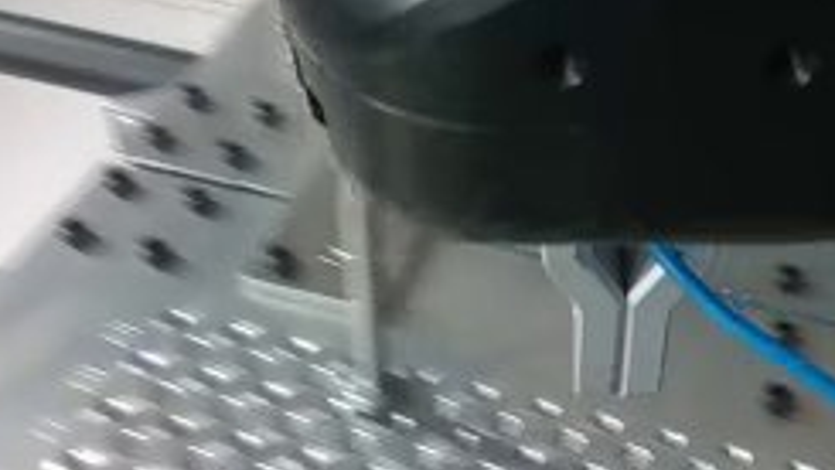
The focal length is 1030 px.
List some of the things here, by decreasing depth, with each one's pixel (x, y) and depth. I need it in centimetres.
- black bolt: [202, 202], 37.4 cm
- black bolt: [792, 280], 37.3 cm
- black bolt: [73, 233], 35.2 cm
- black bolt: [155, 253], 34.9 cm
- black bolt: [281, 260], 34.8 cm
- black bolt: [778, 400], 32.5 cm

